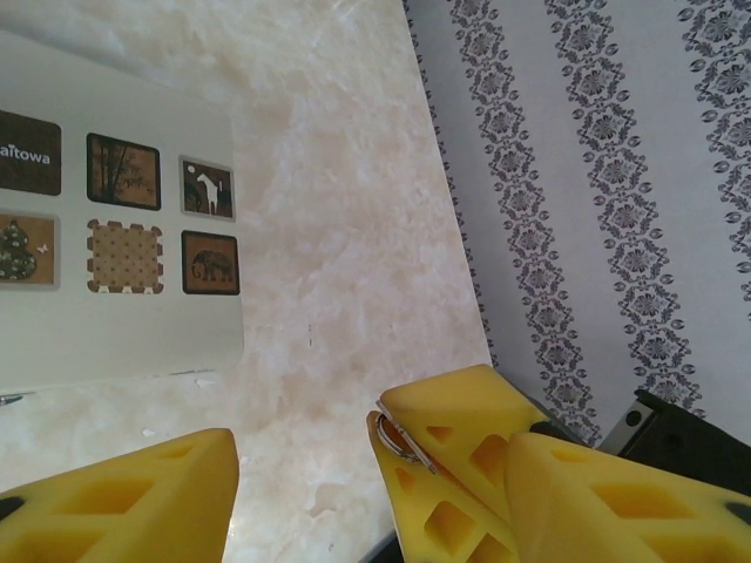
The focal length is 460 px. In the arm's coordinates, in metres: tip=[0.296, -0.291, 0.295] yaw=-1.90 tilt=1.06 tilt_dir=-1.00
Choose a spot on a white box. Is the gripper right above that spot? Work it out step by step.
White box: pixel (129, 334)
Spot straight below the gripper: (20, 432)
Offset right in the picture ≈ 0.021 m
Offset up in the picture ≈ 0.052 m
Picture right, in the arm's axes = (cos(yaw), sin(yaw)) = (cos(-1.90), sin(-1.90)) = (-0.323, -0.946)
Picture up, in the arm's axes = (-sin(yaw), cos(yaw)) = (0.946, -0.323)
Move = offset right * picture right + offset up * picture up = 0.021 * (-0.323, -0.946) + 0.052 * (0.946, -0.323) = (0.042, -0.037) m
Target = tip + move = (0.296, -0.291) + (0.042, -0.037) = (0.338, -0.328) m
Length of the move = sqrt(0.042^2 + (-0.037)^2) = 0.056 m
Lined up (within 0.02 m)? 0.056 >= 0.02, so no
